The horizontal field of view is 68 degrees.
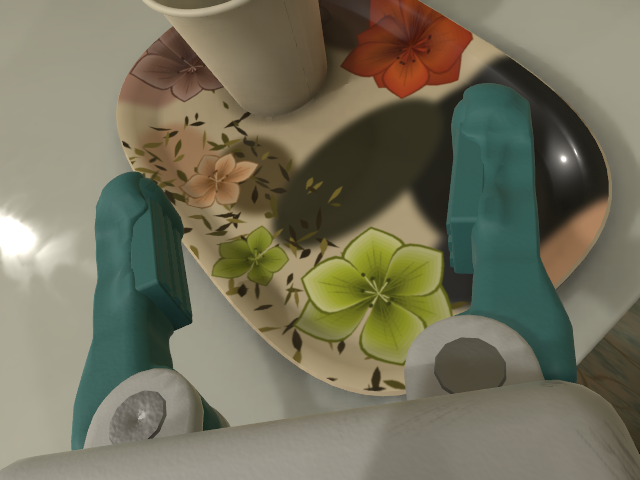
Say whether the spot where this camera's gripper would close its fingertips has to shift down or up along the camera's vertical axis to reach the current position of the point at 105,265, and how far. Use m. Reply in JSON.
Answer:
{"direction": "down", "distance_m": 0.025}

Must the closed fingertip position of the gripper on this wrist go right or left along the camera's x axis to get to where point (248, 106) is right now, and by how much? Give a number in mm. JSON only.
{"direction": "left", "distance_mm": 32}

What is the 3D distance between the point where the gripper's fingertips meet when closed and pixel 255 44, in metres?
0.090

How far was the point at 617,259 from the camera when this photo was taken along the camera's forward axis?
0.580 ft

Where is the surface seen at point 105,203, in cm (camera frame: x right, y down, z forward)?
(-5.1, -0.9, 11.3)

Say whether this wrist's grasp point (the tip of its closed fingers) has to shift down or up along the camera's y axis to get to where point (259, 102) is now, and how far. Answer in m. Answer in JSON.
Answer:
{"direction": "up", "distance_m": 0.046}

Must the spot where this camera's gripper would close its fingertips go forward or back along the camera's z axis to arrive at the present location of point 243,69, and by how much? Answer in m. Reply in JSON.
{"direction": "forward", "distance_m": 0.079}

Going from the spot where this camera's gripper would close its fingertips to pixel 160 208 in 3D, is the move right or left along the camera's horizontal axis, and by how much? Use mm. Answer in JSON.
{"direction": "left", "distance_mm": 36}

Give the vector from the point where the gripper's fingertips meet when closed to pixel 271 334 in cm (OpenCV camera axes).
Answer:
(-1.5, 5.6, 5.9)

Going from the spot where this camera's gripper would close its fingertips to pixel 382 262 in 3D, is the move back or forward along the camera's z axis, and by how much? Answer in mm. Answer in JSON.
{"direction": "forward", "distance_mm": 73}

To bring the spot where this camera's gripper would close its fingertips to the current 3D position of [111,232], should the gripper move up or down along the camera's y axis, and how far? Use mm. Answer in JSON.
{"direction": "down", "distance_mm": 18}

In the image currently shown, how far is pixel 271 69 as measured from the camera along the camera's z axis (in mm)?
203

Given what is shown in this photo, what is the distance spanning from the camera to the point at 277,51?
0.195 m

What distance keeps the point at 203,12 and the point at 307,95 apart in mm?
74

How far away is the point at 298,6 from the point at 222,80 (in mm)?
52

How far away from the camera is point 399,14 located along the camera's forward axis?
23.3 cm

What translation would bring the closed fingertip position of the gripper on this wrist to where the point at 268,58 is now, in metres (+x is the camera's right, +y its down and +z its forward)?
(-0.018, -0.056, 0.075)

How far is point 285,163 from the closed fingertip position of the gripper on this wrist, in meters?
0.105

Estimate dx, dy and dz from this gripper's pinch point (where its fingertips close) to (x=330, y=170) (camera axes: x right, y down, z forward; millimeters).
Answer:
(9, -12, 96)

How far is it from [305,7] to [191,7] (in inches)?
2.45
